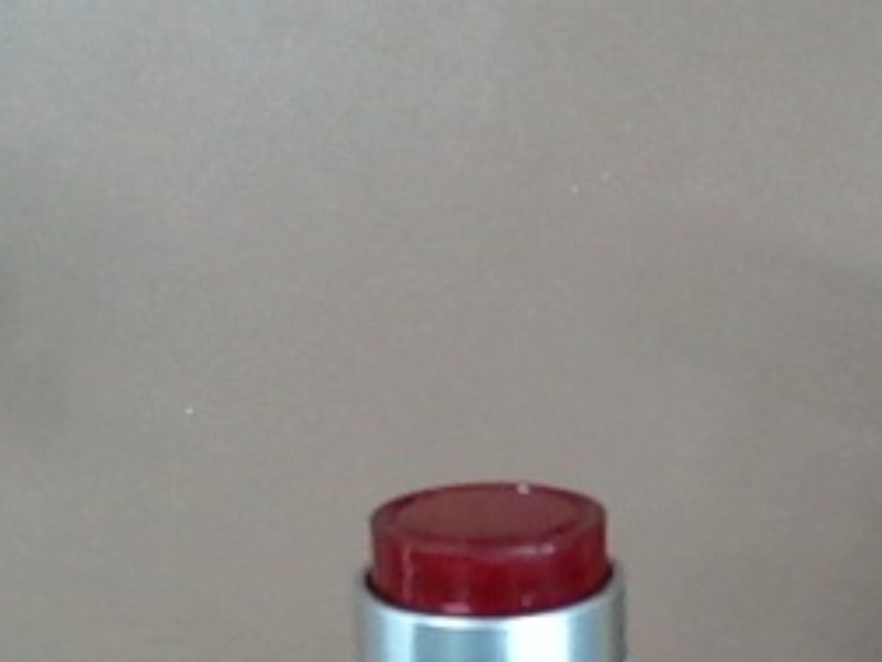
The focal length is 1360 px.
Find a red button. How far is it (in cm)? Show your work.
Location: (502, 548)
Opposite edges: (372, 549), (603, 549)
Apparent span = 603 − 372 = 231 px
Physical span ≈ 2.2 cm
Distance from the camera = focal length × physical span ÷ apparent span = 1360 × 2.2 ÷ 231 = 13.0 cm
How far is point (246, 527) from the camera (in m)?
0.432
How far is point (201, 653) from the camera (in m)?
0.441
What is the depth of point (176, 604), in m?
0.437
